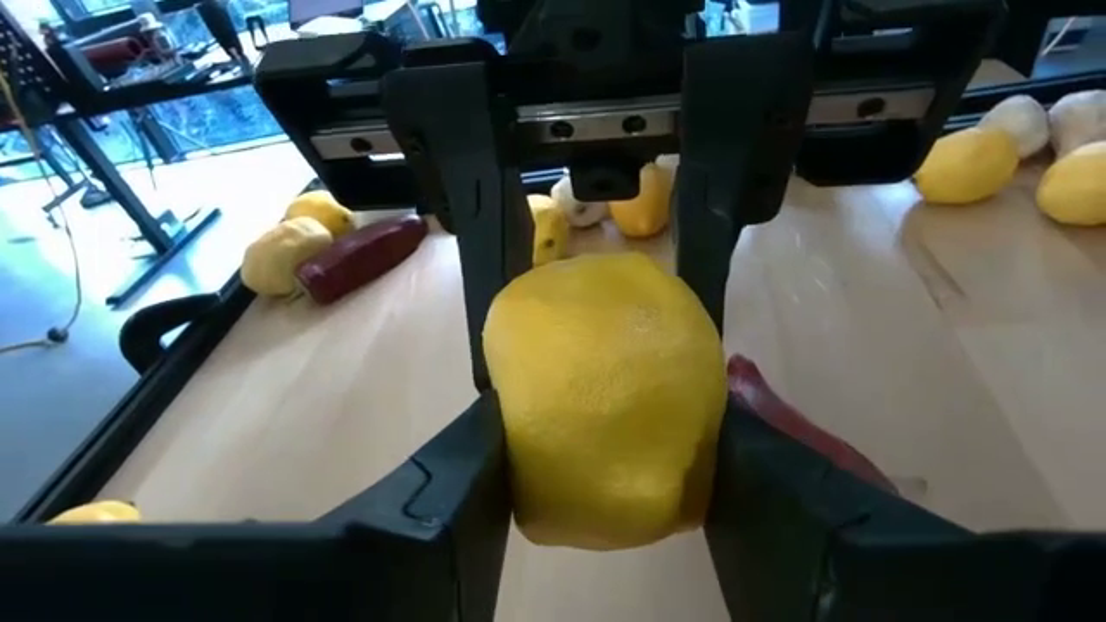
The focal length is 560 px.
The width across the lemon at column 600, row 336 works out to 3.6 centimeters.
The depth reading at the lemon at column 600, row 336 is 8.7 centimeters.
